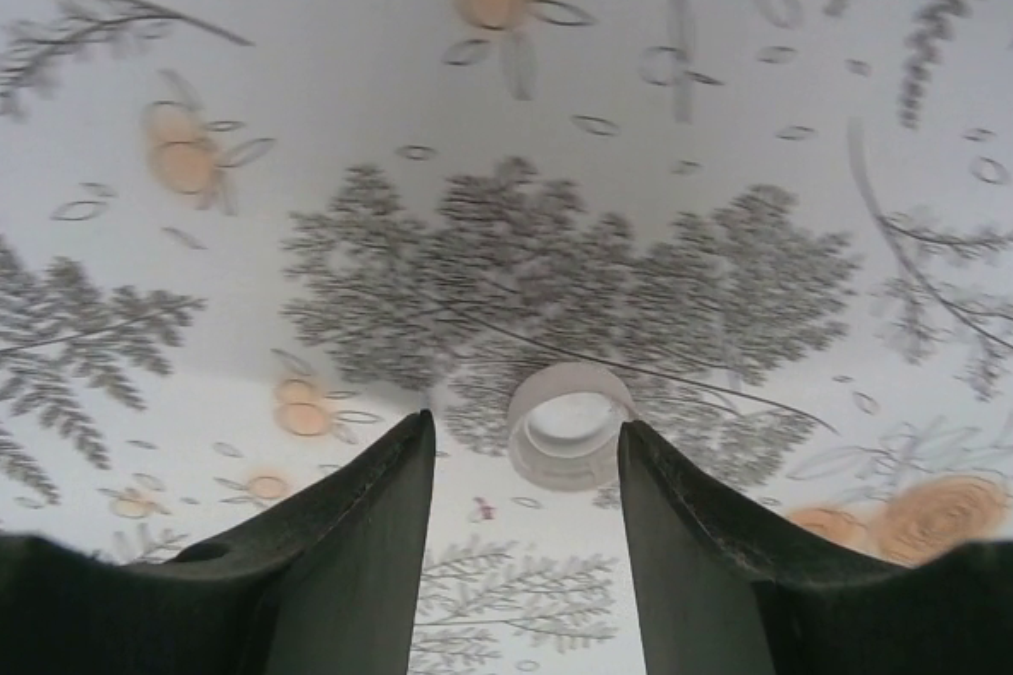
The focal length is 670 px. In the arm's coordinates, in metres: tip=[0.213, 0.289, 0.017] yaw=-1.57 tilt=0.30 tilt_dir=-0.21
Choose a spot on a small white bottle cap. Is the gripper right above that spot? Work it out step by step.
Small white bottle cap: at (569, 410)
Going straight down, the gripper lands at: (523, 411)
Error right in the picture ≈ 0.011 m
Error up in the picture ≈ -0.002 m
Picture right, in the arm's axes = (cos(yaw), sin(yaw)) = (cos(-1.57), sin(-1.57)) = (0.001, -1.000)
Picture up, in the arm's axes = (-sin(yaw), cos(yaw)) = (1.000, 0.001)
Move = error right × picture right + error up × picture up = 0.011 × (0.001, -1.000) + (-0.002) × (1.000, 0.001) = (-0.002, -0.011) m
Goal = tip + move = (0.213, 0.289) + (-0.002, -0.011) = (0.211, 0.278) m
Length of the move = √((-0.002)² + (-0.011)²) = 0.011 m
Lined up (within 0.02 m)? 0.011 < 0.02, so yes
